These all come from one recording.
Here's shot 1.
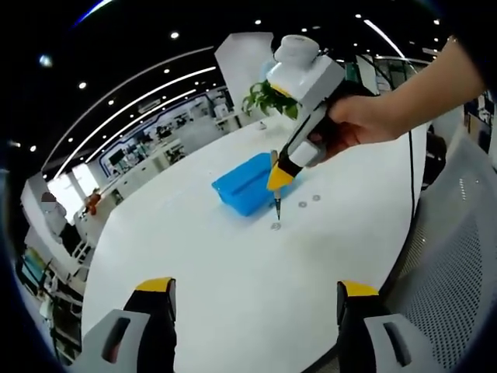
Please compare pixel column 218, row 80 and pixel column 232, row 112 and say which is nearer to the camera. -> pixel column 232, row 112
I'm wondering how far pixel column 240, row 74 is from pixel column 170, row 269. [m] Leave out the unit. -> 3.25
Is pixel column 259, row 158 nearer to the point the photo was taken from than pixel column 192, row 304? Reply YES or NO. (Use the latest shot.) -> NO.
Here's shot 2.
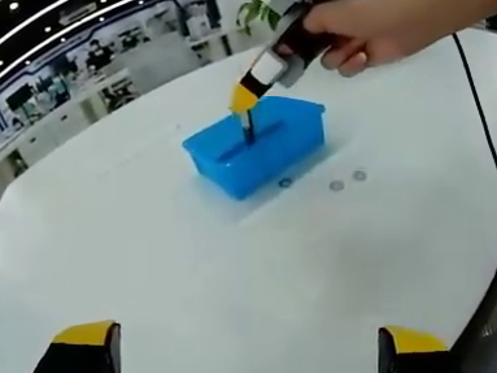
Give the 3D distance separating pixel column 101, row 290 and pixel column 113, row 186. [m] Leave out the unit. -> 0.23
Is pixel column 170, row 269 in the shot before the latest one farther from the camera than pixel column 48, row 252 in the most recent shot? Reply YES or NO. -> NO.
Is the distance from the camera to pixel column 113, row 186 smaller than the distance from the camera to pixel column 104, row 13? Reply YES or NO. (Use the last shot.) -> YES.
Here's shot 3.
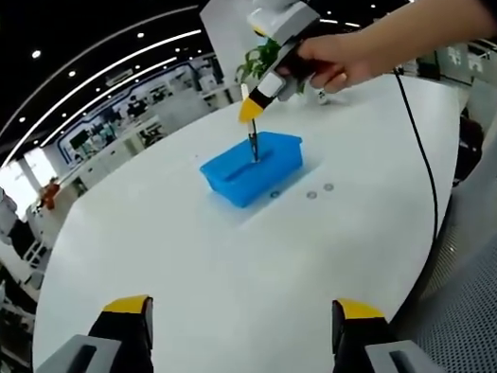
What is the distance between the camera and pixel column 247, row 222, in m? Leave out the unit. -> 0.30
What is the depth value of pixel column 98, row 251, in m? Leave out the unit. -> 0.35
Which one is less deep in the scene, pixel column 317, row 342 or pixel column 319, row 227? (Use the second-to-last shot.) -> pixel column 317, row 342
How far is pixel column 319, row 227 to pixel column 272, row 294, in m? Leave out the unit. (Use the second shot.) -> 0.08
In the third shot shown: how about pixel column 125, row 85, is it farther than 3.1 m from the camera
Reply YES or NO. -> YES.
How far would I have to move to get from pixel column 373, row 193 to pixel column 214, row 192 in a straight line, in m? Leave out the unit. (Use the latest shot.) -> 0.29
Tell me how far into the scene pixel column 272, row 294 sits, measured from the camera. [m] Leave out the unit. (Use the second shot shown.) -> 0.22
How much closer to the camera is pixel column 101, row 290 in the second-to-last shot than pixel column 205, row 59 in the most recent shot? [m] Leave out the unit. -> 4.11
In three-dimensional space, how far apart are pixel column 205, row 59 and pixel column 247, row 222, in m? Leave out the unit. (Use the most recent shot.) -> 5.40
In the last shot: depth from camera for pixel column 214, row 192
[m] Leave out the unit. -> 0.39
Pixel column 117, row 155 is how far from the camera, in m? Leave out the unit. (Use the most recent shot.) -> 2.12
